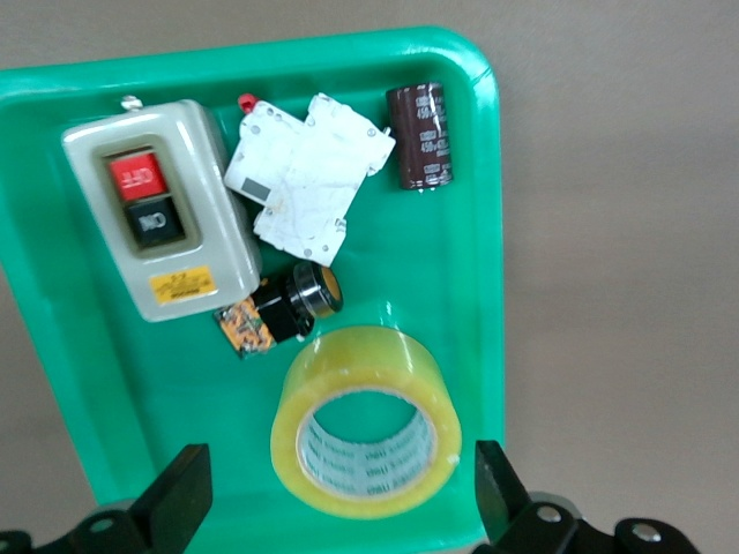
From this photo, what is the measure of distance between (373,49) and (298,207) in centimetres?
8.3

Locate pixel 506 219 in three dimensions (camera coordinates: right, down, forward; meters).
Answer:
(0.080, -0.038, 0.270)

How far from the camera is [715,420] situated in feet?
1.085

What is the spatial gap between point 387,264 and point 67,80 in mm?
185

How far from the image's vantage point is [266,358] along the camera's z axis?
0.290m

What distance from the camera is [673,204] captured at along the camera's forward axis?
27.3cm

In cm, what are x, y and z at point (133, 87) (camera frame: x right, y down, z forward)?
(-11.4, -9.3, 21.1)

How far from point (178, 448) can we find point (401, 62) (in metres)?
0.283

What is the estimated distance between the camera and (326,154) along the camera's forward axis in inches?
8.54

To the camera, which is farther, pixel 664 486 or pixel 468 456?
pixel 664 486

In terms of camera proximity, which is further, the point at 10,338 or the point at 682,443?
the point at 682,443

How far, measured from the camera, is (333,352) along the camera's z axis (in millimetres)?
260

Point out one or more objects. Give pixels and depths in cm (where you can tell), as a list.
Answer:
- green plastic tray [478,231]: 24.4 cm
- translucent yellow ring-shaped tape roll [367,423]

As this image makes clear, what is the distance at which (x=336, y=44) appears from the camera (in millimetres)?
209

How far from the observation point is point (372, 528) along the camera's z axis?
1.065 ft

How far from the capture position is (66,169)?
0.242m

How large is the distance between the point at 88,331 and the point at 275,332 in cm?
11.4

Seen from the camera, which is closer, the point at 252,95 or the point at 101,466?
the point at 252,95
